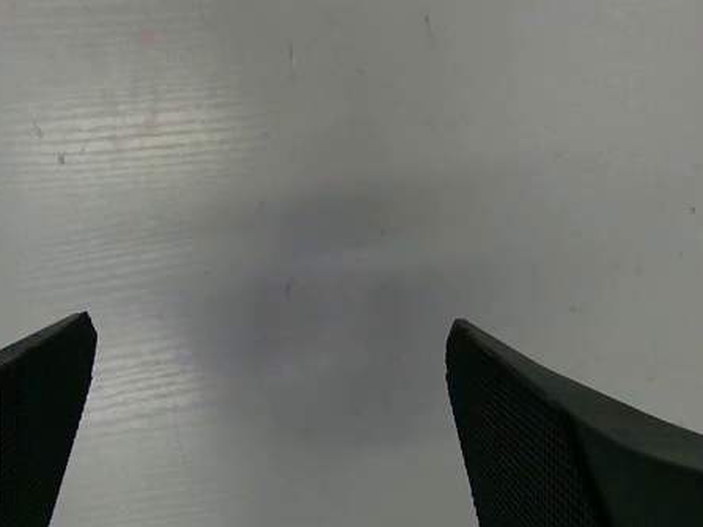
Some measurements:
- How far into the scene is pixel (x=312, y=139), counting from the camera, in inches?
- 11.0 in
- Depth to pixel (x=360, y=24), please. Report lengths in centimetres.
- 27.6 cm
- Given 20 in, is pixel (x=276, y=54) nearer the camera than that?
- yes
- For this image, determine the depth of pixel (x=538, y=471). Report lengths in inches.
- 3.8 in
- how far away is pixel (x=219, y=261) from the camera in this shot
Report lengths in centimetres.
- 27.7 cm
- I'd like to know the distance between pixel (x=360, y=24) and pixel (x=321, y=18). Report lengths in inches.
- 0.7 in
